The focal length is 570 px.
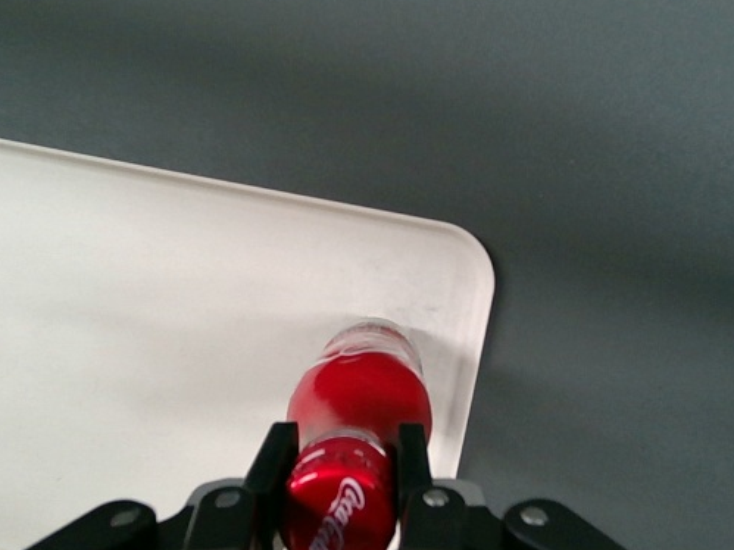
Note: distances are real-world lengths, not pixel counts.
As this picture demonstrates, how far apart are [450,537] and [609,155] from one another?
0.282 meters

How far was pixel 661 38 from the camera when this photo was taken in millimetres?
318

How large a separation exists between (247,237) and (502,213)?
15.3cm

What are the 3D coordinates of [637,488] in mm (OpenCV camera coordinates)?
(155, 123, 323)

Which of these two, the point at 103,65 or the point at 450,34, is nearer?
the point at 450,34

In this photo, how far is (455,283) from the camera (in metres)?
0.332

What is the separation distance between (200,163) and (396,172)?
120mm

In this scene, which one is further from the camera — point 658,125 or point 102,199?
point 102,199

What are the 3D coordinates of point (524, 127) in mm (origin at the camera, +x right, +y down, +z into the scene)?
(92, -86, 327)

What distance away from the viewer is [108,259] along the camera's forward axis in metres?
0.355

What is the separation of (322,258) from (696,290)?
0.216m

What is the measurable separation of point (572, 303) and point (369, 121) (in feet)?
0.525

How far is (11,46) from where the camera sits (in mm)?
360

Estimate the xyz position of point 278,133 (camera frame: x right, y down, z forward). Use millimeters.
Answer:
(-53, -86, 342)

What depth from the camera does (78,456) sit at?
35.8cm

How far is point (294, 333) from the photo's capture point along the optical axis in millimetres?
343

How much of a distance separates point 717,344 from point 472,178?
0.550ft

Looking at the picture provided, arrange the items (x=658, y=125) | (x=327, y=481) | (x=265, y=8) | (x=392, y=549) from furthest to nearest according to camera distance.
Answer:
(x=265, y=8) → (x=658, y=125) → (x=392, y=549) → (x=327, y=481)

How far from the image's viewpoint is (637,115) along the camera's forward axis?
1.051 feet

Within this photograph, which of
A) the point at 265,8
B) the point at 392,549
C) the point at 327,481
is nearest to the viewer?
the point at 327,481

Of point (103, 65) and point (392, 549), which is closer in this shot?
point (392, 549)

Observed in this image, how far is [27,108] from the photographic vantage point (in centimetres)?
35.9

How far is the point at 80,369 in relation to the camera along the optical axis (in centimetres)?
35.8
